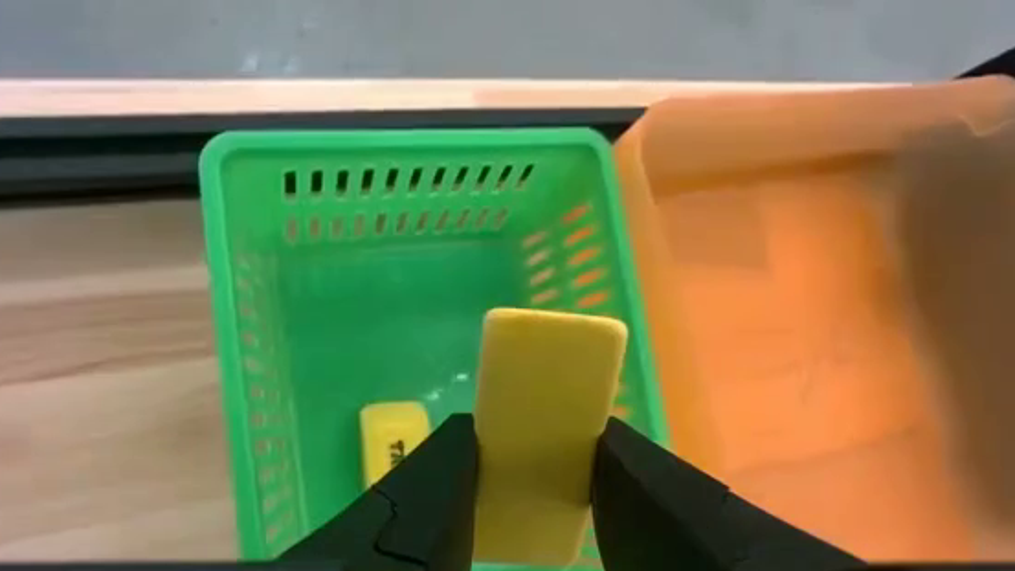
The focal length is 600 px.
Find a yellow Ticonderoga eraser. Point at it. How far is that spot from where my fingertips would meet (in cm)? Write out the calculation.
Where the fingertips would meet: at (532, 442), depth ≈ 11.0 cm
Yellow Ticonderoga eraser: at (551, 351), depth ≈ 9.1 cm
Forward = object depth - fingertip depth = 9.1 - 11.0 = -1.9 cm
Right of the fingertips ≈ 0.1 cm
Down from the fingertips ≈ -1.7 cm
Total distance = √(forward² + right² + down²) = √((-1.9)² + 0.1² + (-1.7)²) = 2.6 cm
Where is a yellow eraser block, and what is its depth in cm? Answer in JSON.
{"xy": [395, 425], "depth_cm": 19.1}
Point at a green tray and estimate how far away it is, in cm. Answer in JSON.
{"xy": [388, 230], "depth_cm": 19.9}
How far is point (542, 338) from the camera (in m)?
0.091
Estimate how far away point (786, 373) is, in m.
0.259
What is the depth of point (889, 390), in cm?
27.6
